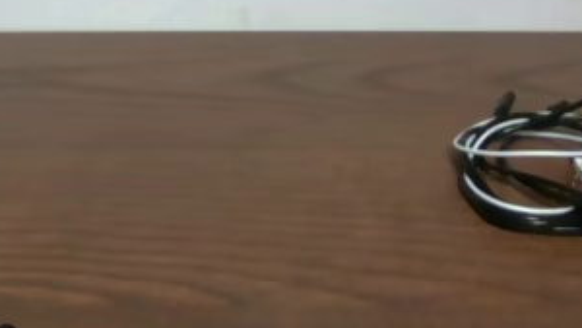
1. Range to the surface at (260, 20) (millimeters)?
About 586 mm.
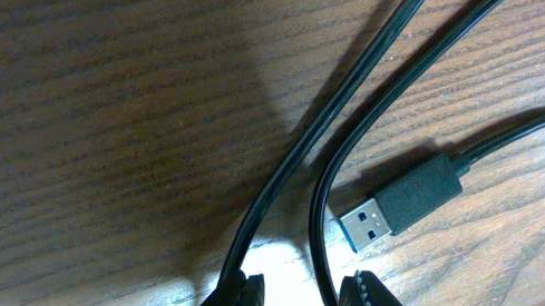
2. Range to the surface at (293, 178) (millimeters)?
About 104 mm.
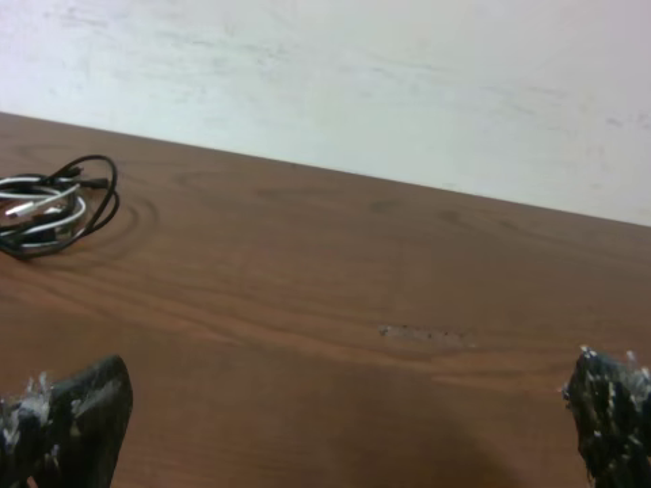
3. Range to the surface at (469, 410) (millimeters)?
About 295 mm.
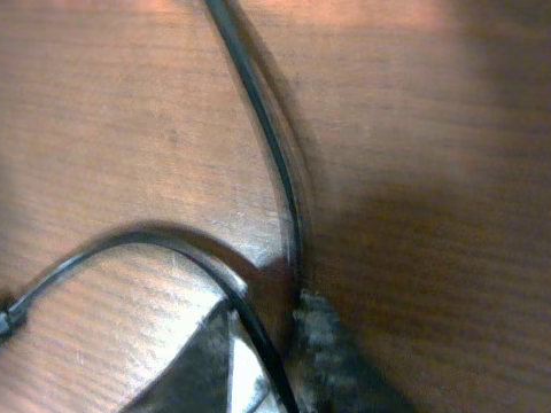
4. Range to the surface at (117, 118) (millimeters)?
About 116 mm.
